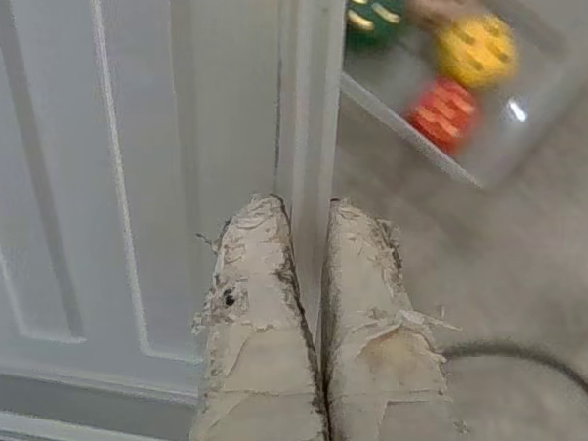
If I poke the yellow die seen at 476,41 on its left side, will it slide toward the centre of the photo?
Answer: No.
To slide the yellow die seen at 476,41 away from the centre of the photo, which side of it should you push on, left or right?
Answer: Left.
